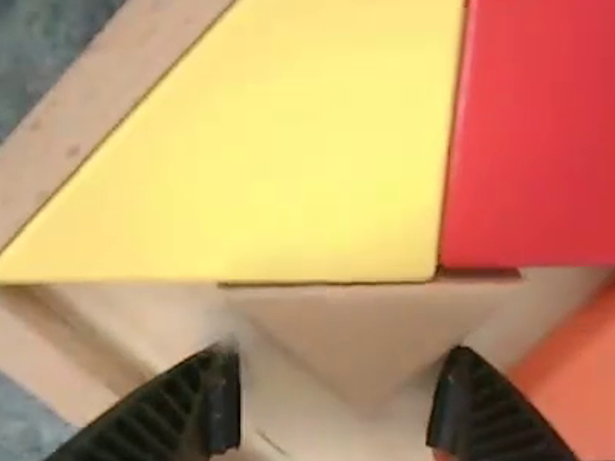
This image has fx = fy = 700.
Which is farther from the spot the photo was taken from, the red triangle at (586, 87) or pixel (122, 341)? Pixel (122, 341).
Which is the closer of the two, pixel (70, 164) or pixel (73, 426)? Pixel (70, 164).
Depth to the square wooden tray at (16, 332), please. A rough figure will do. ~115 mm.
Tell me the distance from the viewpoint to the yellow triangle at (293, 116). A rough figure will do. ~105 mm.
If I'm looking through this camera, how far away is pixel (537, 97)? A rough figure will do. ~103 mm.
